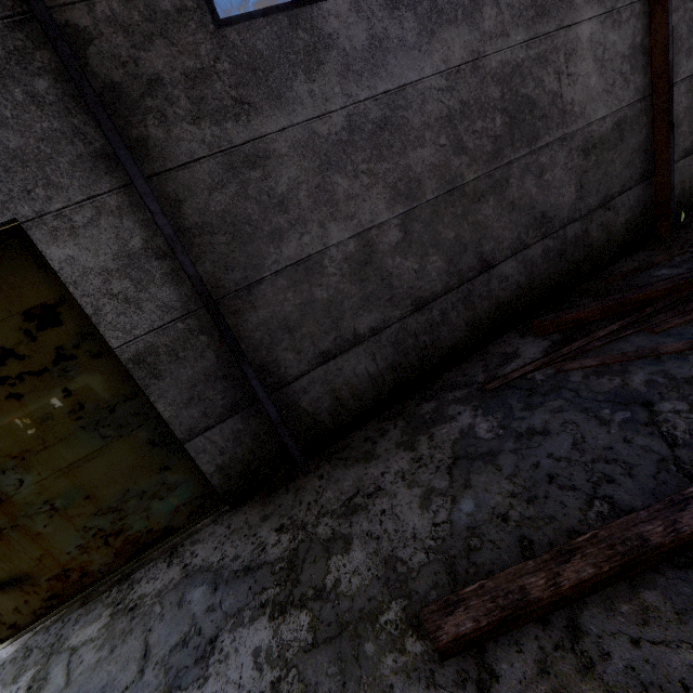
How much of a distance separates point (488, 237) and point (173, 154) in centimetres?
425

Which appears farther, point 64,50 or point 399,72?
point 399,72

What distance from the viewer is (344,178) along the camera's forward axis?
4156mm

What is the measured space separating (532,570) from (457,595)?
563 millimetres

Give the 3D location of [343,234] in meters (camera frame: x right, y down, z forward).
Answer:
(-0.03, -1.39, 4.31)

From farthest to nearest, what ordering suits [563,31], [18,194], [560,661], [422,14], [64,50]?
[563,31] → [422,14] → [18,194] → [64,50] → [560,661]

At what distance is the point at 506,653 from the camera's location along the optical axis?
2.31 metres

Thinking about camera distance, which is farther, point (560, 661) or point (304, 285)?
point (304, 285)

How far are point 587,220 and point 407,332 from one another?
3.92 m

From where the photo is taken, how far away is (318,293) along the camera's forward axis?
4.36 metres

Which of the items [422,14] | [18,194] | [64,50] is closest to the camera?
[64,50]

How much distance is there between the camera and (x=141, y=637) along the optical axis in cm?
345

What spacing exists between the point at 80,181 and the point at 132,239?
2.03 ft

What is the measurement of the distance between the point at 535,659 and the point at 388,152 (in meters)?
4.94

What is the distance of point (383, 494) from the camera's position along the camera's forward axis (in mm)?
3857

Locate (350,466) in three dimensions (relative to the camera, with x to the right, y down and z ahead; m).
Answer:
(0.05, 1.54, 4.45)

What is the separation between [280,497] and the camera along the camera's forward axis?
443 centimetres

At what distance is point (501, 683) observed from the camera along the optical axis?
2.20 metres

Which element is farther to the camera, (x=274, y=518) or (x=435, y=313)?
(x=435, y=313)

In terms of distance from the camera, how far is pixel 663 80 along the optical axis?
224 inches

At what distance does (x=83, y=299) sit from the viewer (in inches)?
135

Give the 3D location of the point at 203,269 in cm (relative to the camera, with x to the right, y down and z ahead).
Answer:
(-156, -84, 378)

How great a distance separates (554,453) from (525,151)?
4316mm
